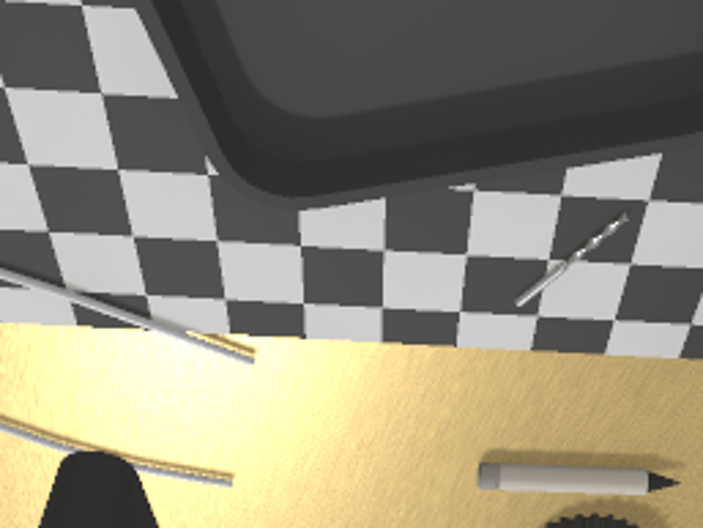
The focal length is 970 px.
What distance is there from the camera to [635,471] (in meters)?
0.407

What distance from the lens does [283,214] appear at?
327 millimetres

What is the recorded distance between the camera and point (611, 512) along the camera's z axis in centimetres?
43.8

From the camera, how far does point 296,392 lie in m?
0.393

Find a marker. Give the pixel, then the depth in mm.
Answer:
(570, 480), 406 mm

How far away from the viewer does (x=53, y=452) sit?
43.4 cm

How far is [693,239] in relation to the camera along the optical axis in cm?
31.9

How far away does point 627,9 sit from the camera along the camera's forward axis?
10.31 inches
